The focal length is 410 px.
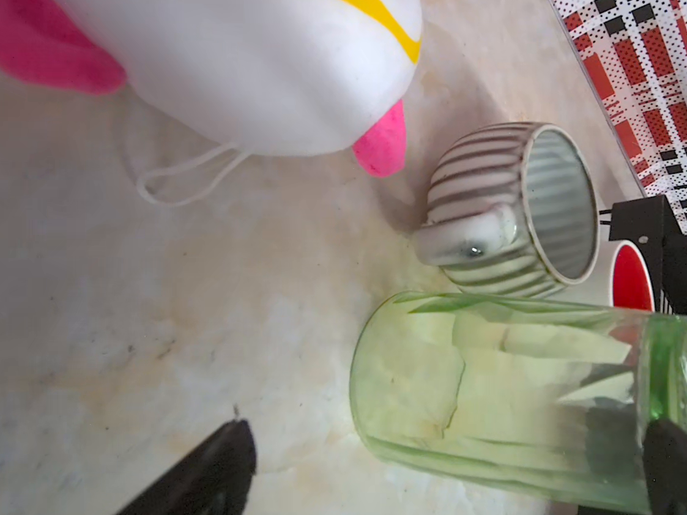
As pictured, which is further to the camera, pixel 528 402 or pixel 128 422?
pixel 128 422

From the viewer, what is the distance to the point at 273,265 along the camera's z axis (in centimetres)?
19.0

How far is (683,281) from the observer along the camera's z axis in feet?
1.383

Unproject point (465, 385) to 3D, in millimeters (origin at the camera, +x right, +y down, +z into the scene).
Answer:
(48, 46, 158)

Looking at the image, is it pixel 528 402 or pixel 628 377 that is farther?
pixel 528 402

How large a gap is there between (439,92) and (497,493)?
24.9 cm

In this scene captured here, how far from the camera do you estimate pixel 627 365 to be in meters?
0.117

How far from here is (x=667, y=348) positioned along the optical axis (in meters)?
0.114

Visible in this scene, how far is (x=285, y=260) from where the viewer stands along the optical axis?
19.4 cm

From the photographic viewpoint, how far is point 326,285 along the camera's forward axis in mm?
204

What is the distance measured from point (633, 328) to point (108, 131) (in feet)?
0.620

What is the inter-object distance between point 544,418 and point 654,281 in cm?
26.5

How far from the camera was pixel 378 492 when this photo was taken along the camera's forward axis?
8.45 inches

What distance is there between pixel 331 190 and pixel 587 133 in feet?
1.165

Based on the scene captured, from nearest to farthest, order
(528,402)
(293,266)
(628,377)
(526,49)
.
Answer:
(628,377), (528,402), (293,266), (526,49)

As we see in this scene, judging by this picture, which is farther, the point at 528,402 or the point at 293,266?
the point at 293,266

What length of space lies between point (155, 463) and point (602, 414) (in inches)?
5.79

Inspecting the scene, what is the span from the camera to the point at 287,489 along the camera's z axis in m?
0.189

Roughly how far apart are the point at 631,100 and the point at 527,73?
0.909ft

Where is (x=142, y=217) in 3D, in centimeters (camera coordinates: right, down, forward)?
(-6.7, -1.4, 16.5)

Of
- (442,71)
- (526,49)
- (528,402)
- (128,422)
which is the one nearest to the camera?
(528,402)

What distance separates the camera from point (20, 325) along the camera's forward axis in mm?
147

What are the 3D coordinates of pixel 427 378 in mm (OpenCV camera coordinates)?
(36, 47, 174)
